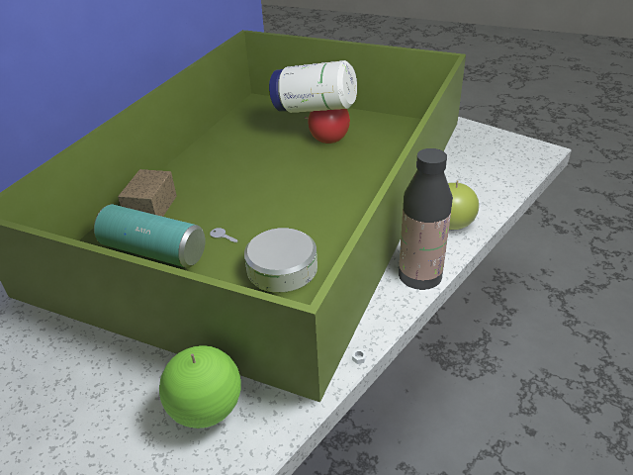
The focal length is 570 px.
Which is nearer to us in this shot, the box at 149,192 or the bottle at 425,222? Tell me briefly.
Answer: the bottle
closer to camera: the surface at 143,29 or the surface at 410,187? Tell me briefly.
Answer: The surface at 410,187 is closest.
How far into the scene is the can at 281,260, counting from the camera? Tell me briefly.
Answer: The can at 281,260 sits about 650 millimeters away.
